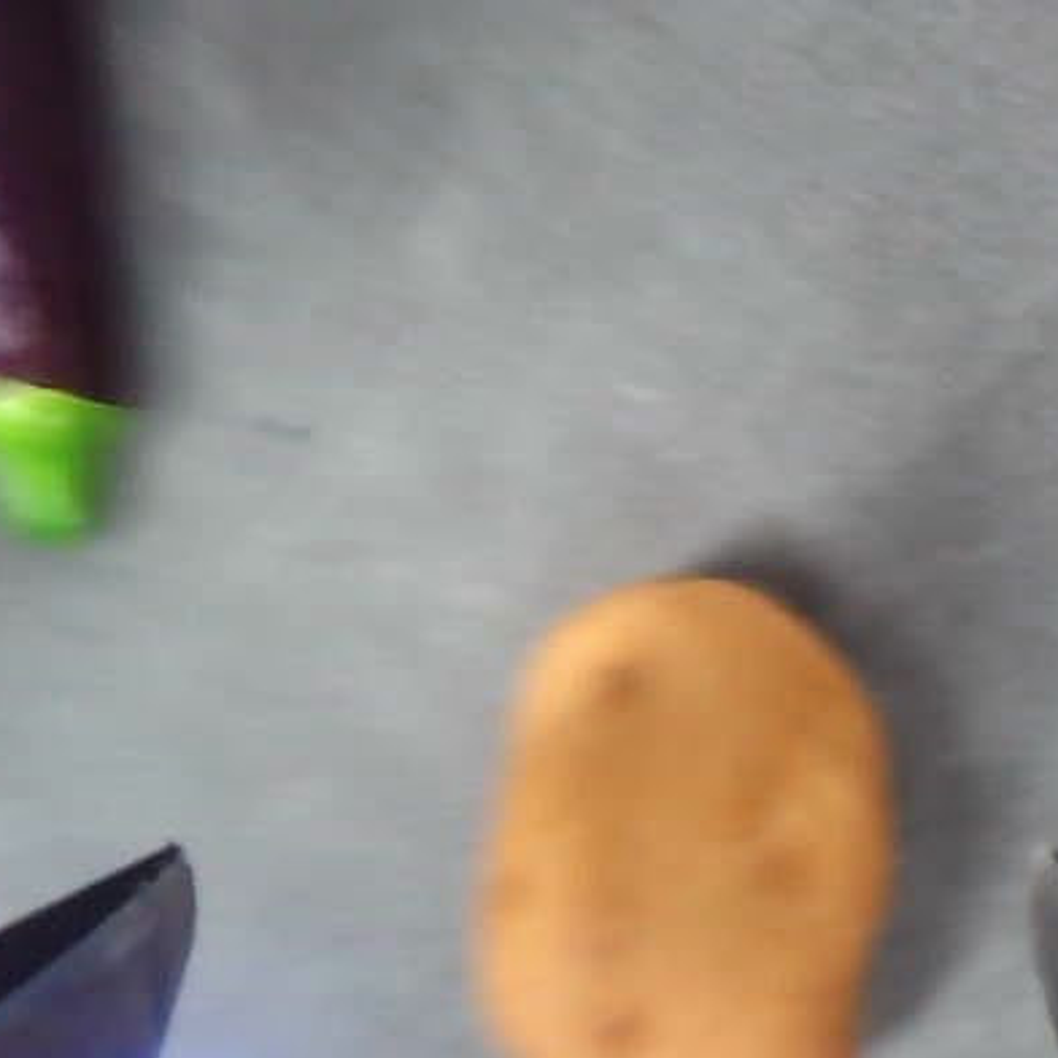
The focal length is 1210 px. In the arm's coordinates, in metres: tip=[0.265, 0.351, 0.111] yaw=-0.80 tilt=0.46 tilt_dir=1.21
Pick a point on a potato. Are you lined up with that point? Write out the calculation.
Potato: pixel (686, 875)
Going straight down, the gripper lands at: (707, 873)
Gap right in the picture ≈ -0.003 m
Gap up in the picture ≈ 0.000 m
Picture right, in the arm's axes = (cos(yaw), sin(yaw)) = (cos(-0.80), sin(-0.80)) = (0.697, -0.717)
Picture up, in the arm's axes = (-sin(yaw), cos(yaw)) = (0.717, 0.697)
Move = gap right * picture right + gap up * picture up = -0.003 * (0.697, -0.717) + 0.000 * (0.717, 0.697) = (-0.002, 0.002) m
New position = tip + move = (0.265, 0.351) + (-0.002, 0.002) = (0.263, 0.353) m
Distance to move = sqrt((-0.002)^2 + 0.002^2) = 0.003 m
Lined up (within 0.02 m)? 0.003 < 0.02, so yes
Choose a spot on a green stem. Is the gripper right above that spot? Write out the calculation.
Green stem: pixel (41, 454)
Going straight down, the gripper lands at: (707, 873)
Gap right in the picture ≈ -0.135 m
Gap up in the picture ≈ 0.069 m
Picture right, in the arm's axes = (cos(yaw), sin(yaw)) = (cos(-0.80), sin(-0.80)) = (0.697, -0.717)
Picture up, in the arm's axes = (-sin(yaw), cos(yaw)) = (0.717, 0.697)
Move = gap right * picture right + gap up * picture up = -0.135 * (0.697, -0.717) + 0.069 * (0.717, 0.697) = (-0.045, 0.145) m
New position = tip + move = (0.265, 0.351) + (-0.045, 0.145) = (0.220, 0.496) m
Distance to move = sqrt((-0.045)^2 + 0.145^2) = 0.152 m
Lined up (within 0.02 m)? 0.152 >= 0.02, so no
